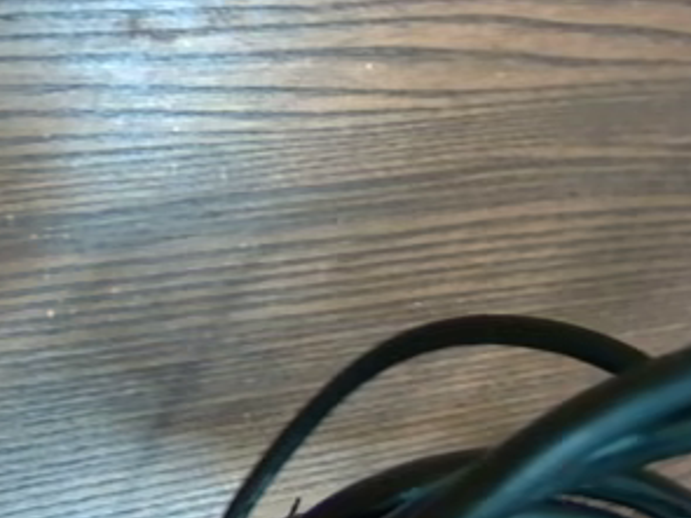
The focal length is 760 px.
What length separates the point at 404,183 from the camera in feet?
0.72

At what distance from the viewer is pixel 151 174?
189 mm

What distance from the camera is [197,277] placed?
0.648 feet

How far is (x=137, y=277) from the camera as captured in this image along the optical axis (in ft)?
0.63

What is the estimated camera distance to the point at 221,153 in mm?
195

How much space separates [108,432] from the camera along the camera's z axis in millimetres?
194

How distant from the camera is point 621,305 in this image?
0.26 meters

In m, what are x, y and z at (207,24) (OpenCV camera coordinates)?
(-0.034, -0.058, 0.189)

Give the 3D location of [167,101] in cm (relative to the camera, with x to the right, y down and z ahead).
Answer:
(-4.4, -3.9, 18.8)

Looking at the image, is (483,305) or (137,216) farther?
(483,305)

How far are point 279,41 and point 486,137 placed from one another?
0.07 metres

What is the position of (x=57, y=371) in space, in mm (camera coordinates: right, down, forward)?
(-73, 28, 186)

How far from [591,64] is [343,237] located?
92 millimetres

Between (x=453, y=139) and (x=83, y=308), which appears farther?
(x=453, y=139)

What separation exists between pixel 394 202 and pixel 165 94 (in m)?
0.07

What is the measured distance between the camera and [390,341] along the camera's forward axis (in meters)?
0.22

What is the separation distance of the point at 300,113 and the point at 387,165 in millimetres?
29

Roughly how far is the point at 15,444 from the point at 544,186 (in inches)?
6.60

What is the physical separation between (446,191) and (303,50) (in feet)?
0.19

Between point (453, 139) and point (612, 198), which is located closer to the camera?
point (453, 139)

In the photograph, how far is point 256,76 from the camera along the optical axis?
0.643 ft

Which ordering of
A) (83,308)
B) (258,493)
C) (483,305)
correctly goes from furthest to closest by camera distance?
(483,305), (258,493), (83,308)

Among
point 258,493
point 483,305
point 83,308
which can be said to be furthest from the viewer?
point 483,305
